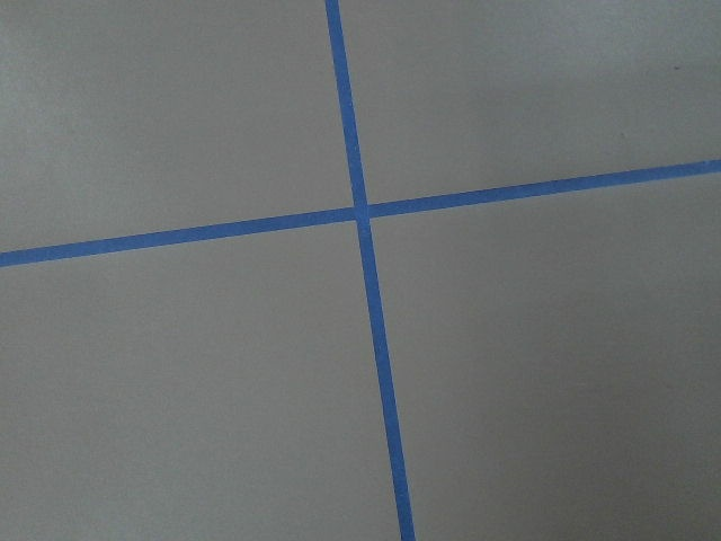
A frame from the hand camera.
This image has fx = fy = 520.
How much is the distance from pixel (227, 95) to pixel (495, 211)? (Unit: centimetres) Leave out the unit.
21.2
How much is the distance from pixel (487, 319) to pixel (693, 65)? (Unit: centimetres) Leave out the unit.
25.0
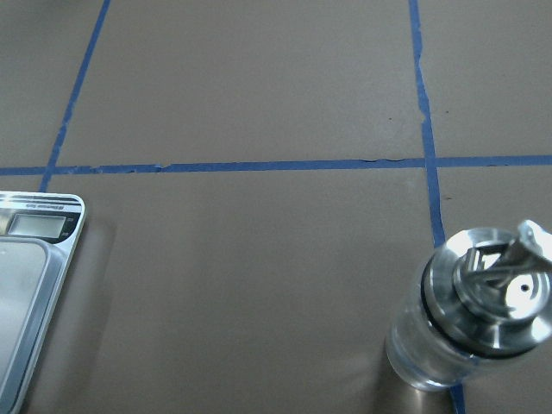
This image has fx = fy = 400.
How much is the distance from pixel (100, 172) to pixel (176, 57)? (Unit: centimetres) Leave out the unit.
16.8
How much is the distance from pixel (486, 194) to pixel (64, 117)? (Unit: centimetres) Leave out the unit.
45.4
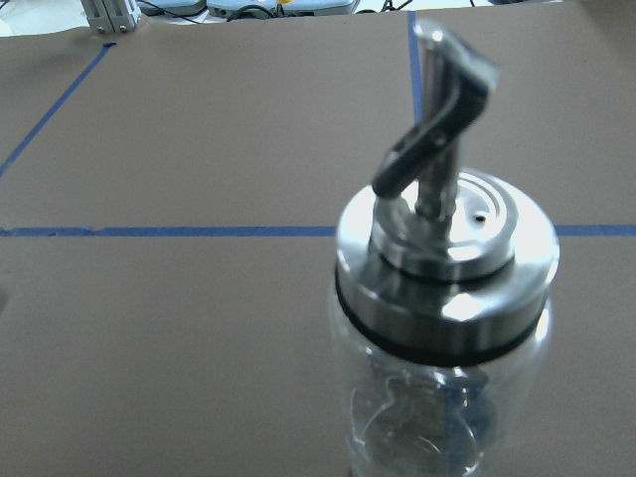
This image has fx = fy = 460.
How much is the distance from pixel (73, 229) to pixel (130, 425)? (Unit: centimetres) Leave out the unit.
18.7
How much is the distance from pixel (224, 307) to pixel (224, 18)? (Unit: centimetres) Leave out the unit.
76.9
